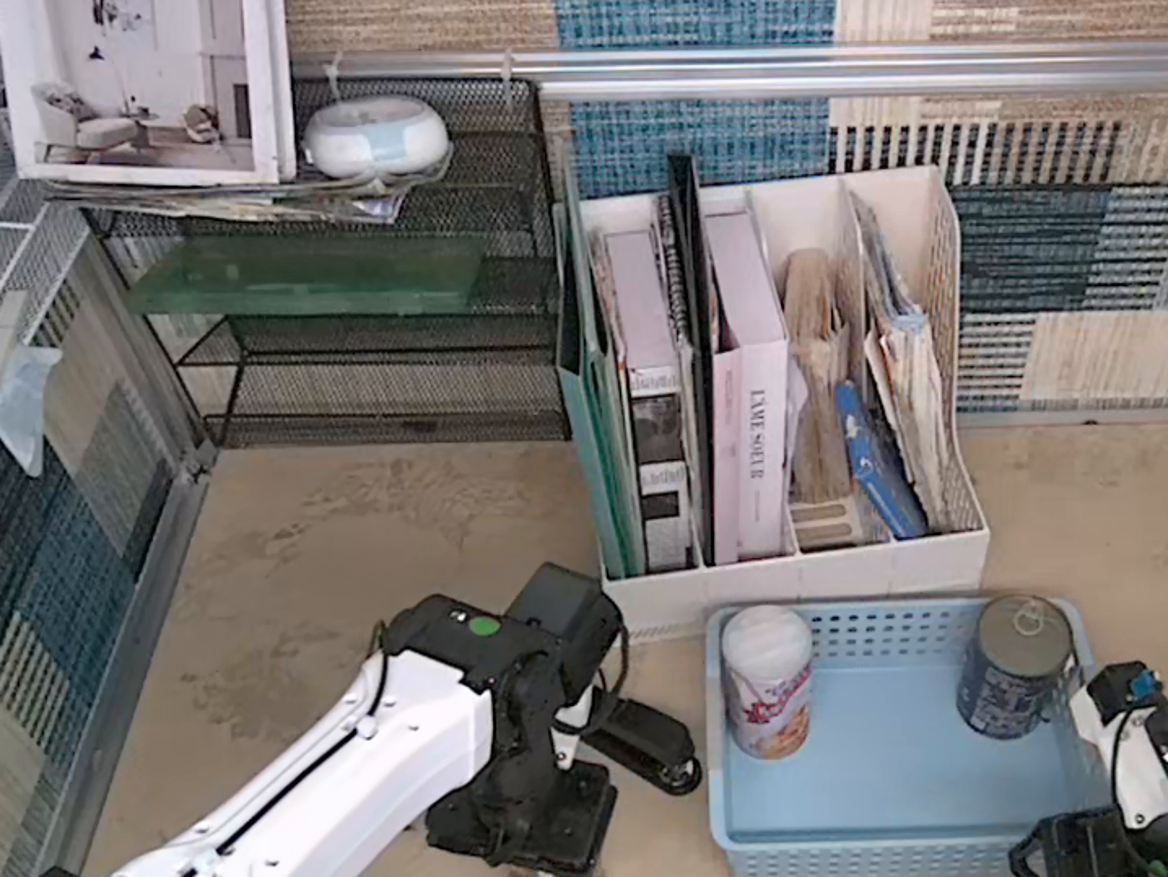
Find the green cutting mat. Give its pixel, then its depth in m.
(386, 277), 1.031 m
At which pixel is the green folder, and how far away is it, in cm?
(586, 386), 84.3 cm
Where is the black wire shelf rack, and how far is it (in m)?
(404, 292), 0.957 m
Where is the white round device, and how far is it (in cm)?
(368, 134), 86.9 cm
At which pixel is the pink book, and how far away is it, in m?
(750, 501), 1.047 m
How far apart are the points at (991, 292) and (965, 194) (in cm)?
11.4
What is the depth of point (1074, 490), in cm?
119.0
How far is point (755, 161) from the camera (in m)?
1.054
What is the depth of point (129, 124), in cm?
81.5
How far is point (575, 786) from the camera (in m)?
0.769
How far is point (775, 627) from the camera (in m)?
0.933
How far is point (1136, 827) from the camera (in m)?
0.706
